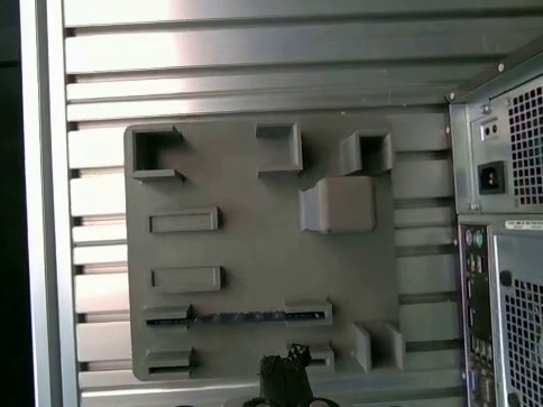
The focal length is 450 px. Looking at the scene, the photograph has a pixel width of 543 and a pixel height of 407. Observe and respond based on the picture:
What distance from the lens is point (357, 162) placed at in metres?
0.328

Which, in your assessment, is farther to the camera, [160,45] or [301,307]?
[160,45]

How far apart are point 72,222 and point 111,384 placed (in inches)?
5.38

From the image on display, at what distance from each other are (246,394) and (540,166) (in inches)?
10.59

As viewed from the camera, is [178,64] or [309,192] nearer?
[309,192]

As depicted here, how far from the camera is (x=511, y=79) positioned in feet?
0.976

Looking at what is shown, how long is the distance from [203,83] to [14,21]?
1.077 metres

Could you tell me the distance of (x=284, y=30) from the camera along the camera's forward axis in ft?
1.224

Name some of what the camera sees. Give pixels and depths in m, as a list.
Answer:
- counter [235,28]: 0.371 m
- grey fixture plate [235,167]: 0.361 m

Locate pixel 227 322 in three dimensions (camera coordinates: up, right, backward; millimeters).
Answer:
(-95, -36, -357)

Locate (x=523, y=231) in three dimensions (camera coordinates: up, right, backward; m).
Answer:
(-0.017, 0.156, -0.280)

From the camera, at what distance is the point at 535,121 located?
289 mm

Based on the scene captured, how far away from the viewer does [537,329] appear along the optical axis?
27.5cm

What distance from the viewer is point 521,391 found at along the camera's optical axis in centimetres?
29.3

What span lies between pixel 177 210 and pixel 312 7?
204mm

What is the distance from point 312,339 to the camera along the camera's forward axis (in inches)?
14.20

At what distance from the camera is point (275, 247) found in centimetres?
36.1
